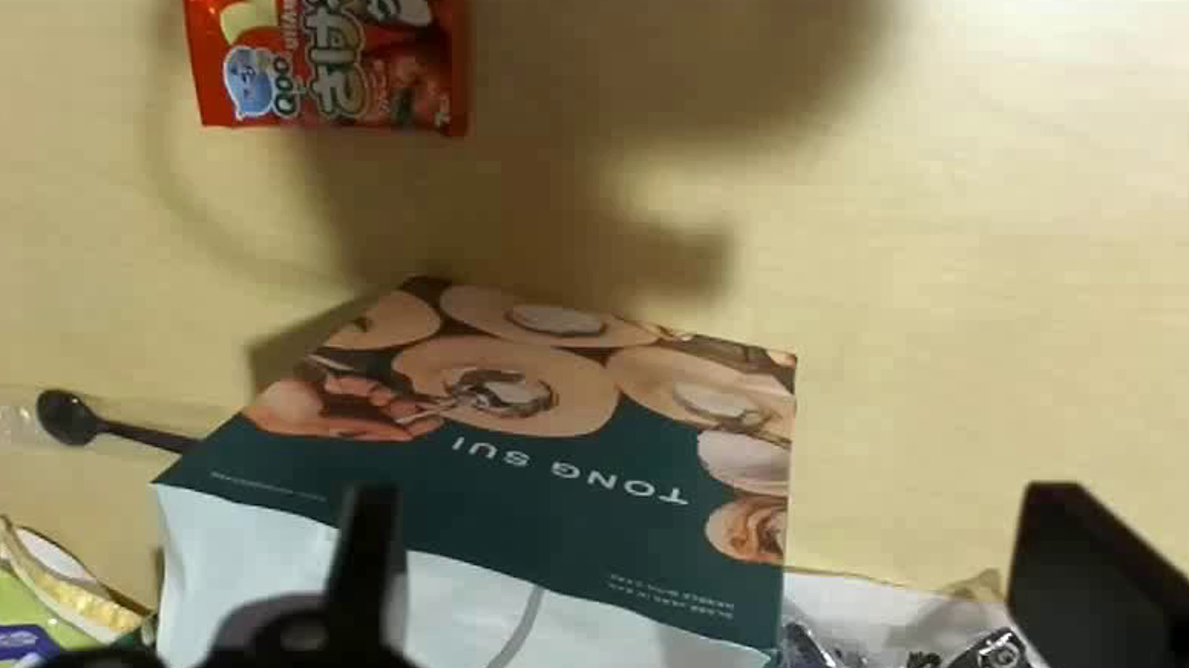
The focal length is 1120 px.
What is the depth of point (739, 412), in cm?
50.0
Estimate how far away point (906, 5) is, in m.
0.500
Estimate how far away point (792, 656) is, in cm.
61.8
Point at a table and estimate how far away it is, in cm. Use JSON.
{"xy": [1053, 267], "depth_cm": 53.2}
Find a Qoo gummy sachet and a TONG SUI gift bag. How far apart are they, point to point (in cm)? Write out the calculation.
Qoo gummy sachet: pixel (328, 26), depth ~ 54.9 cm
TONG SUI gift bag: pixel (471, 509), depth ~ 39.1 cm
Gap in the image plane ~ 23.6 cm
Depth gap = 54.9 - 39.1 = 15.8 cm
Straight-line distance = sqrt(gap in the image plane**2 + depth gap**2) = sqrt(23.6**2 + 15.8**2) = 28.4 cm
